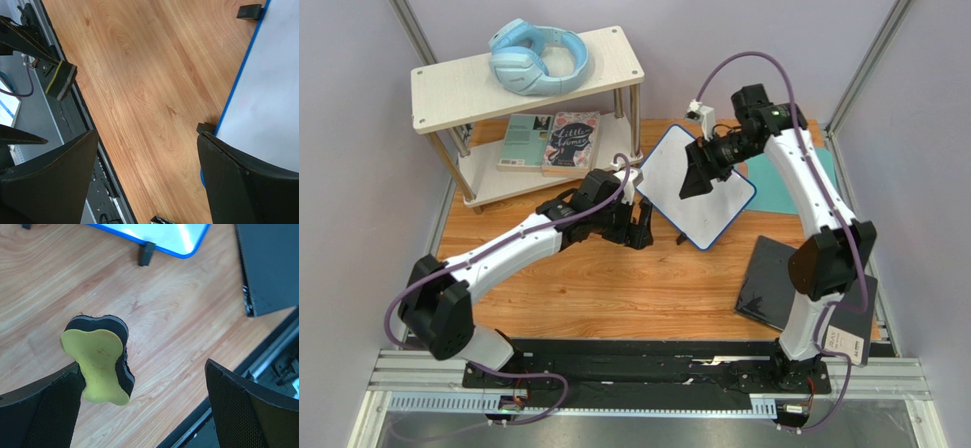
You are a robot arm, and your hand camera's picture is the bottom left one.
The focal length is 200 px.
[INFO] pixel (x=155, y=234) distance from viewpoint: 0.274m
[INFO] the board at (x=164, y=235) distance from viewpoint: 0.276m
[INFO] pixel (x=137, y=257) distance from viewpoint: 0.298m
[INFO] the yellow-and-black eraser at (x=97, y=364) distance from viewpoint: 0.126m
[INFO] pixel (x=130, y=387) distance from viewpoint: 0.147m
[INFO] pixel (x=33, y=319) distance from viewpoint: 0.255m
